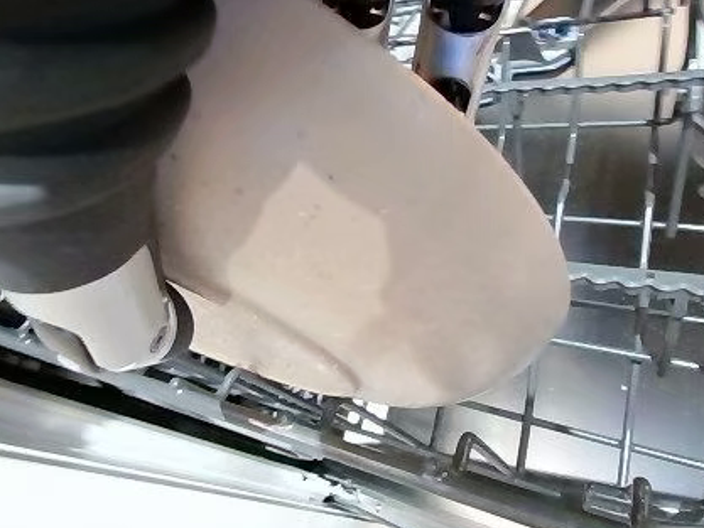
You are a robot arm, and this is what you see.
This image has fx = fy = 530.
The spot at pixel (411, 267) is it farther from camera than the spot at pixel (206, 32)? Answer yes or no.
yes
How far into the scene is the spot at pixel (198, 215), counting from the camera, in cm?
approx. 8.9 cm
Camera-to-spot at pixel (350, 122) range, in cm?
approx. 8.3 cm
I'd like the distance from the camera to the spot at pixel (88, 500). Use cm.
approx. 20.7 cm
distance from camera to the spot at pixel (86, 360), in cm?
approx. 9.3 cm
